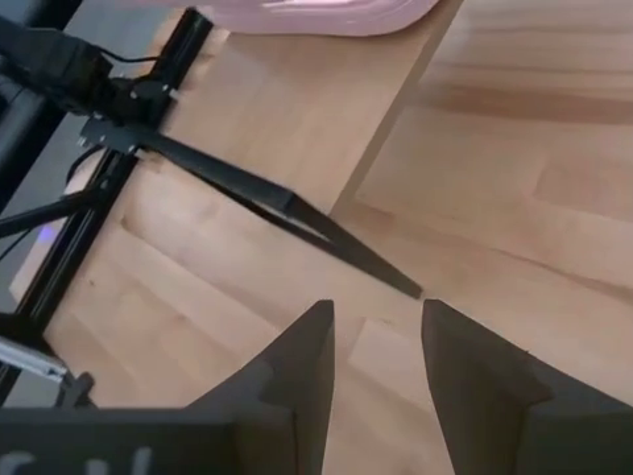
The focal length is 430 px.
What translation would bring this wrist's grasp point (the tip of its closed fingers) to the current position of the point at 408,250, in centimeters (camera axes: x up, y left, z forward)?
(0.9, -6.2, 26.1)

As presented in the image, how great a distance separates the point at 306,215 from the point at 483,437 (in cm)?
16.3

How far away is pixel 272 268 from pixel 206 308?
0.097m

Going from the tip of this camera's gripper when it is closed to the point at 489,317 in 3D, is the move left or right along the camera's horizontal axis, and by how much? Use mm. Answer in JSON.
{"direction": "right", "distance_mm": 112}

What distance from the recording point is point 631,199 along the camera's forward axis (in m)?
0.282

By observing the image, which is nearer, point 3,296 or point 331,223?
point 331,223

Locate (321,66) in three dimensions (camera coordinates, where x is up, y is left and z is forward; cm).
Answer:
(11.5, -0.4, 28.9)

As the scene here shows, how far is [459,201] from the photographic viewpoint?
35.7 centimetres

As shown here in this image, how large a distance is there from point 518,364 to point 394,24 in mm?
226

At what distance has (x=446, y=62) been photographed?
0.416 m

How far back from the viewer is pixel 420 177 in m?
0.388

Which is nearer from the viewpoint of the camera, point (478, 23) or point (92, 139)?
point (478, 23)

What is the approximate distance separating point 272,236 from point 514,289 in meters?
0.256

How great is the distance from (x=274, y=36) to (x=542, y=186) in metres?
0.237

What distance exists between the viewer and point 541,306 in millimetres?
293

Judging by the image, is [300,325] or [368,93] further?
[368,93]

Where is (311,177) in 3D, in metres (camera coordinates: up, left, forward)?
(0.036, 0.002, 0.256)

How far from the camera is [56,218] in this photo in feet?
2.116

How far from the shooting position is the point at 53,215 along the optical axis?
644 mm

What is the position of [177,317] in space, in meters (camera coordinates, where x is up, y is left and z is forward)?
(-0.094, 0.162, 0.514)

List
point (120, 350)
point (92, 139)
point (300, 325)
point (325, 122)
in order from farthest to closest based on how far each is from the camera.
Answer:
point (92, 139)
point (120, 350)
point (325, 122)
point (300, 325)

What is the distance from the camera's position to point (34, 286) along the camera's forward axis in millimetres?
703

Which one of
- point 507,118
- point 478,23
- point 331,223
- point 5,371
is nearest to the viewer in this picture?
point 331,223

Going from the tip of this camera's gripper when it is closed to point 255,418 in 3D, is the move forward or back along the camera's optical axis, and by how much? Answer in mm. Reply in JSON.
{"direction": "back", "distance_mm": 67}

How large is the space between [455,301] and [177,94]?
0.565 meters

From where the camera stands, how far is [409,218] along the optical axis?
1.245 feet

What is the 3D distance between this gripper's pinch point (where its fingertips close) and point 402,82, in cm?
17.6
